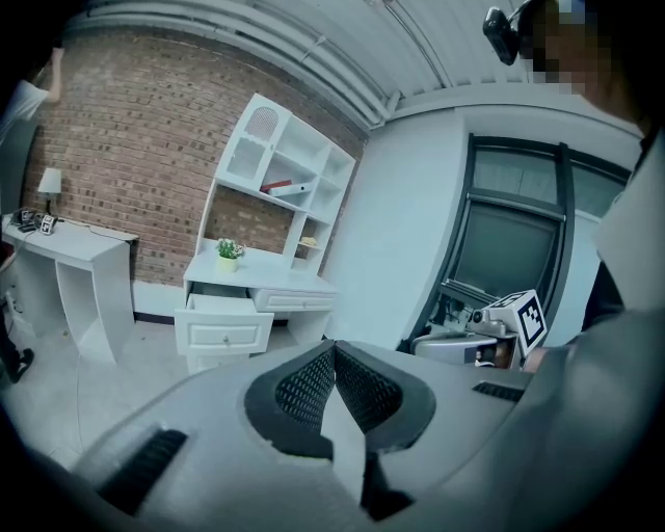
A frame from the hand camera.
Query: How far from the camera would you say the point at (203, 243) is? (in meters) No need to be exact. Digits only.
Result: 1.00
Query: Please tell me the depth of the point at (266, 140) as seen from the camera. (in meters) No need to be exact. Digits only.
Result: 0.86
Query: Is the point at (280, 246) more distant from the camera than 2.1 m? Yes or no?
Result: no
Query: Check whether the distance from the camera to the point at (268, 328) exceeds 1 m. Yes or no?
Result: no
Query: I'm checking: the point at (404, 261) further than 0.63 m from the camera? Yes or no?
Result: yes
